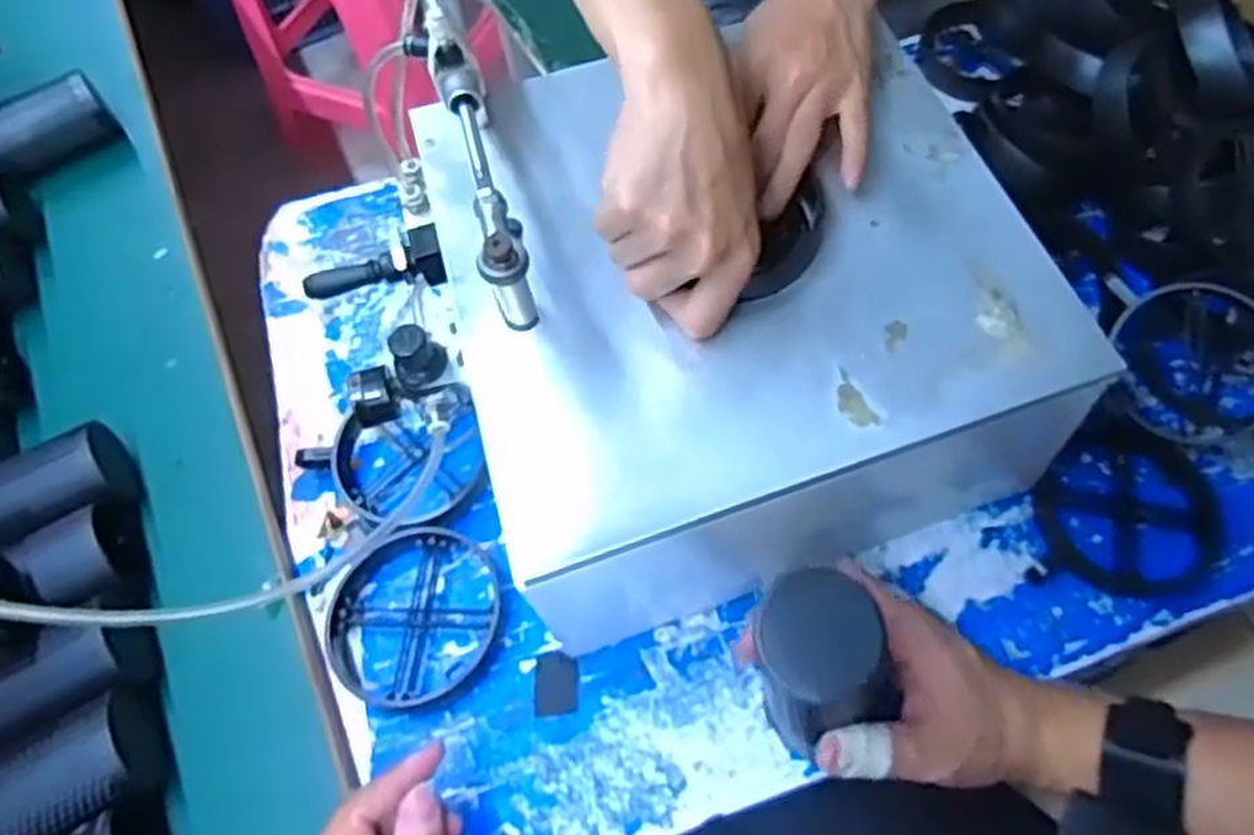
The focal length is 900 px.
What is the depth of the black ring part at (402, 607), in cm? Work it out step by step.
Edge pixels: (413, 529), (413, 710)
True size: about 10.7 cm
Size in the image = 710 - 529 = 181 px
Depth = focal length * true size / size in the image = 900 * 10.7 / 181 = 53.2 cm
